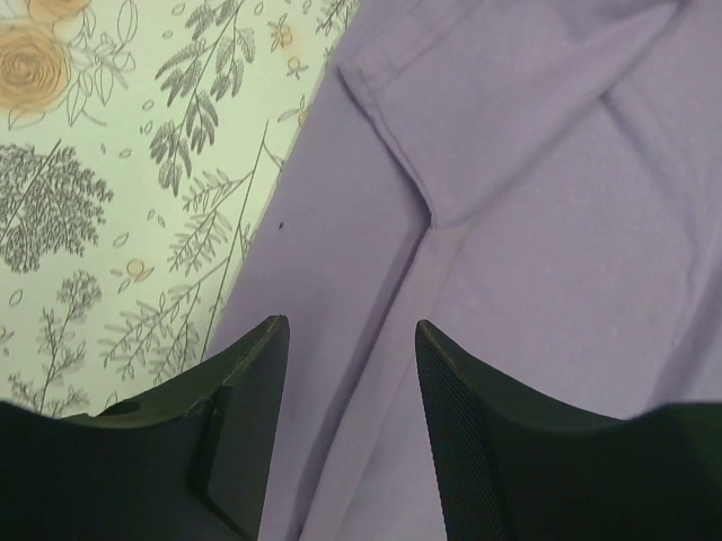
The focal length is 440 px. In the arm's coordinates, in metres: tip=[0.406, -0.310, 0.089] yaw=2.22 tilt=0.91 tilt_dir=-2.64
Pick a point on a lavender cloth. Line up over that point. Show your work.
Lavender cloth: pixel (553, 126)
Going straight down, the gripper lands at: (322, 313)
Offset right in the picture ≈ 0.125 m
Offset up in the picture ≈ 0.101 m
Picture right, in the arm's axes = (cos(yaw), sin(yaw)) = (cos(2.22), sin(2.22)) = (-0.605, 0.797)
Picture up, in the arm's axes = (-sin(yaw), cos(yaw)) = (-0.797, -0.605)
Move = offset right · picture right + offset up · picture up = 0.125 · (-0.605, 0.797) + 0.101 · (-0.797, -0.605) = (-0.156, 0.039) m
New position = tip + move = (0.406, -0.310) + (-0.156, 0.039) = (0.250, -0.271) m
Length of the move = √((-0.156)² + 0.039²) = 0.161 m
Lined up already (within 0.02 m)? 0.161 ≥ 0.02, so no
